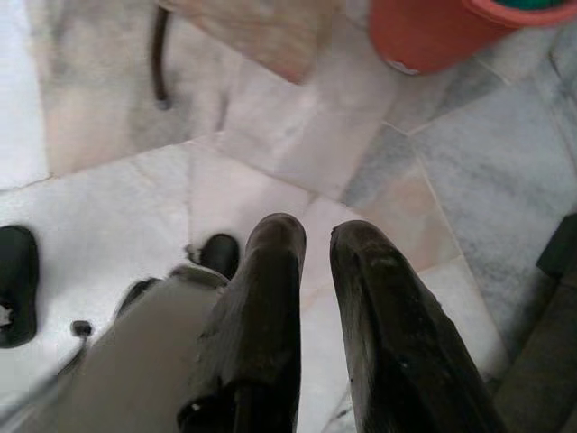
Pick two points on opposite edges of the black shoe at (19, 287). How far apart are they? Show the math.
Physical span: about 19.0 cm
Opposite edges: (19, 226), (19, 345)
Span in the image = 345 - 226 = 119 px
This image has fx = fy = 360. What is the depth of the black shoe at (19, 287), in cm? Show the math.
Distance = focal length * physical span / span in the image = 360 * 19.0 / 119 = 57.5 cm
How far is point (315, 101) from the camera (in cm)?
64.2
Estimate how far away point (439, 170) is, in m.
0.673
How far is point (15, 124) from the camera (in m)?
0.586
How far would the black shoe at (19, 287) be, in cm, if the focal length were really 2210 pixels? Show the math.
Distance = focal length * physical span / span in the image = 2210 * 19.0 / 119 = 352.9 cm
